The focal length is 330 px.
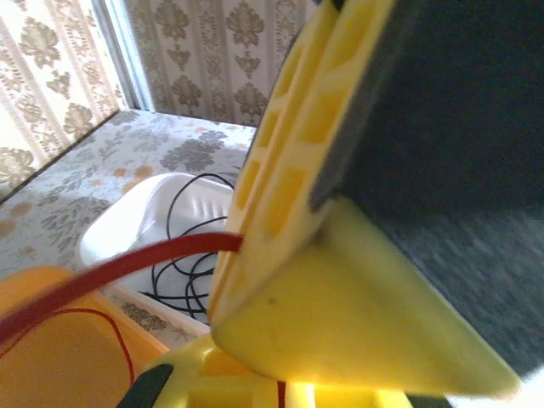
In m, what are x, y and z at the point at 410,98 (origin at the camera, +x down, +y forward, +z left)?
(-0.010, 0.030, -0.012)

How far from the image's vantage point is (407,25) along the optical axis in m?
0.031

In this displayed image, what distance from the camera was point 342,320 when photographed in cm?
4.0

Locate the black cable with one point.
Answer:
(189, 273)

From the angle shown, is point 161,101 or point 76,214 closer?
point 76,214

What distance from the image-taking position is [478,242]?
0.034m

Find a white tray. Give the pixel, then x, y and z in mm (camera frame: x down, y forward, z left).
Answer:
(140, 208), at (5, 412, 167)

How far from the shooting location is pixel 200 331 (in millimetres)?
272

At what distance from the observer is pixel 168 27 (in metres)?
0.597

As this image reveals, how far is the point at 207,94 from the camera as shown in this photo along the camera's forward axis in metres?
0.670

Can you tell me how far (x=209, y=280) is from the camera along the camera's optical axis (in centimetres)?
37.6

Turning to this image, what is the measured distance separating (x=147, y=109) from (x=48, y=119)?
0.218m

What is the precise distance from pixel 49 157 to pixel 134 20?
0.960ft

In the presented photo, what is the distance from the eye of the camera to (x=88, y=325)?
33.6cm

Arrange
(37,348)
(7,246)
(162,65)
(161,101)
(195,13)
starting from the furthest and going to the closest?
(161,101) → (162,65) → (195,13) → (7,246) → (37,348)

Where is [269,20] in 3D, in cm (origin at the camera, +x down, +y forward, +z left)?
(-29.9, 53.4, 0.8)

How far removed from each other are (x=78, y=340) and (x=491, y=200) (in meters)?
0.390

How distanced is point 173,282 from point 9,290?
151 millimetres
